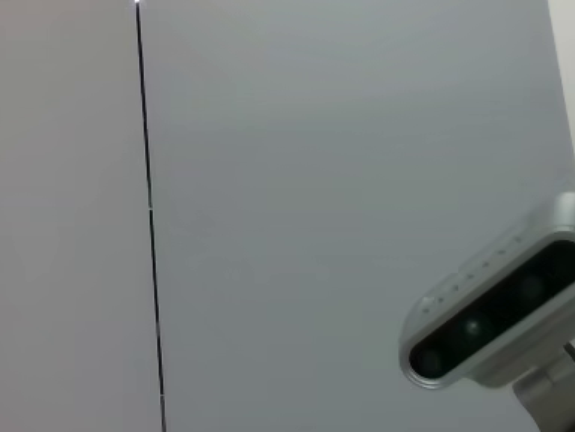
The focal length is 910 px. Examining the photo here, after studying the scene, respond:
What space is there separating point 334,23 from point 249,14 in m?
0.10

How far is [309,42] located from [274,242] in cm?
21.1

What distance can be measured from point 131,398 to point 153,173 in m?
0.25

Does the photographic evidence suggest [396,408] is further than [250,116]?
No

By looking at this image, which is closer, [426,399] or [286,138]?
[426,399]

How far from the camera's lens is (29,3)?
80.0cm

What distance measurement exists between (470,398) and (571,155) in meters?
0.24

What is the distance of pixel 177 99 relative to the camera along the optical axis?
977mm

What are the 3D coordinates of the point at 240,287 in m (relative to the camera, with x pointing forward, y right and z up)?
(0.901, -0.047, -0.071)

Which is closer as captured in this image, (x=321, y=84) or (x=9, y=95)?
(x=9, y=95)

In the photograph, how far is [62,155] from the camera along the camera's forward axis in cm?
79.9

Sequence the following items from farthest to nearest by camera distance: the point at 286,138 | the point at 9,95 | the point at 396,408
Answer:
the point at 286,138 > the point at 396,408 > the point at 9,95

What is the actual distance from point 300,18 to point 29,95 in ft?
1.04

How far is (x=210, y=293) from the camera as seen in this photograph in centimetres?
90.8

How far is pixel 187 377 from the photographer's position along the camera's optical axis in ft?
2.92

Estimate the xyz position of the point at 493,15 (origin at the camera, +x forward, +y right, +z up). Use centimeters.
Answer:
(89.2, 19.6, 19.0)

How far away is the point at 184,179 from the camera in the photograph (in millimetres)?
950

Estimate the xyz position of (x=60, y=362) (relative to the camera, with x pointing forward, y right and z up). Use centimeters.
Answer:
(72.9, -18.3, -11.8)

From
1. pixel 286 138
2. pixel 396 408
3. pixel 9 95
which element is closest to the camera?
pixel 9 95

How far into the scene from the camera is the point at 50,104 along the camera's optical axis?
0.80m

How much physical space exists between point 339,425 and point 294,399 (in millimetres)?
49

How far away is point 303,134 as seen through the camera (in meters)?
0.92

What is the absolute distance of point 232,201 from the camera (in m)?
0.93
